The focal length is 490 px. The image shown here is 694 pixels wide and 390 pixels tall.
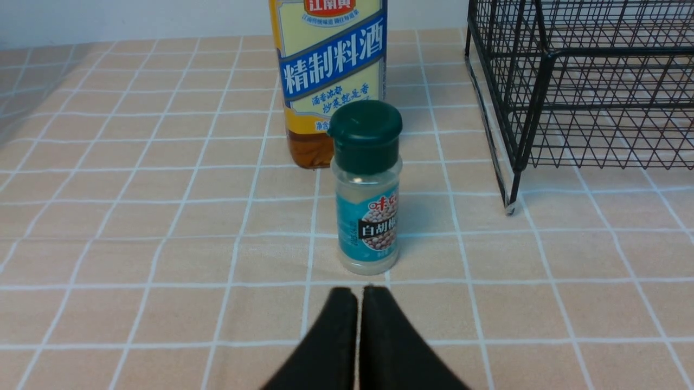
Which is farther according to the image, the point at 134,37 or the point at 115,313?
the point at 134,37

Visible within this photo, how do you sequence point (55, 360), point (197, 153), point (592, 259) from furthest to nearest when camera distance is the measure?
point (197, 153) → point (592, 259) → point (55, 360)

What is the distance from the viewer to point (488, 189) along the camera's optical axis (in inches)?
14.05

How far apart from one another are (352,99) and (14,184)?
273mm

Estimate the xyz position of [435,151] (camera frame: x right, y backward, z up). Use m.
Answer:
(0.068, -0.392, 0.039)

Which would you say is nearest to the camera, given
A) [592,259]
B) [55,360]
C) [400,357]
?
[400,357]

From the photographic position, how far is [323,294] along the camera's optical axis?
293 millimetres

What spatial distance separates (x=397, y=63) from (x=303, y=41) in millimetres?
214

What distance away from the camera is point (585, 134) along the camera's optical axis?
400 mm

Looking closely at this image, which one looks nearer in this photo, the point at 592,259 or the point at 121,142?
the point at 592,259

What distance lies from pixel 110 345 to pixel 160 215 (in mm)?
104

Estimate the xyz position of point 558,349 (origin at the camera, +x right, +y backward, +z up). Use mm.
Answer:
(111, -261, -79)

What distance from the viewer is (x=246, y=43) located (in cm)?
55.2

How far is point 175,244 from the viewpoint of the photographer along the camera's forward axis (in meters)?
0.329

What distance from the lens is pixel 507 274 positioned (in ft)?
0.982

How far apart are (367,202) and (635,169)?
0.234 m

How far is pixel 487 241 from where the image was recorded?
0.319 m

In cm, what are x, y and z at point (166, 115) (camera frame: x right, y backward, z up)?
(-16.8, -45.1, 7.9)

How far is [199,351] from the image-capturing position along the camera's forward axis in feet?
0.881

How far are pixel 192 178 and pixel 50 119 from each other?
0.593 feet

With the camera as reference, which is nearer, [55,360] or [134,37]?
[55,360]

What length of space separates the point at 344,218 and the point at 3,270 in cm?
22.8

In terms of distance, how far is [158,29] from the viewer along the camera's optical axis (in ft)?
1.847
